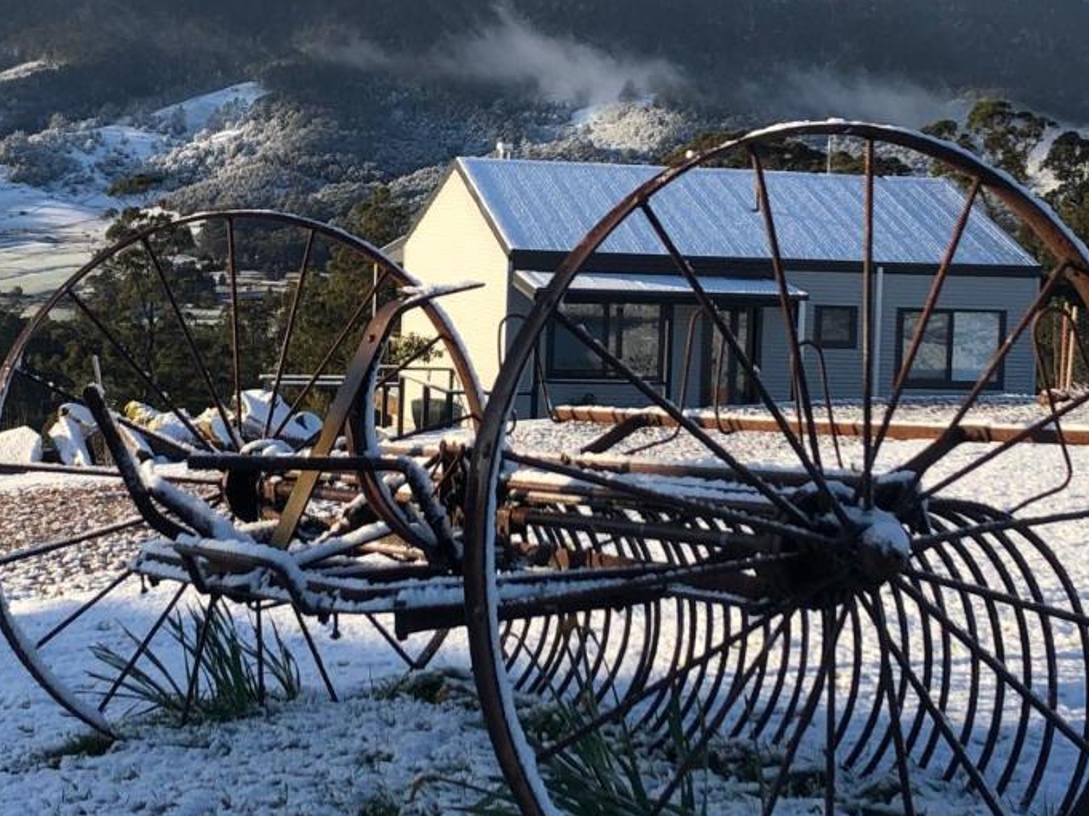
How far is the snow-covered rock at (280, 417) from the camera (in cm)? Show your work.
Endpoints: (239, 412), (322, 422)
Physical span ~ 34.3 cm
Span in the image = sqrt((322 - 239)**2 + (422 - 412)**2) = 84 px
Focal length ~ 1590 px
Depth = focal length * physical span / span in the image = 1590 * 34.3 / 84 = 649.2 cm
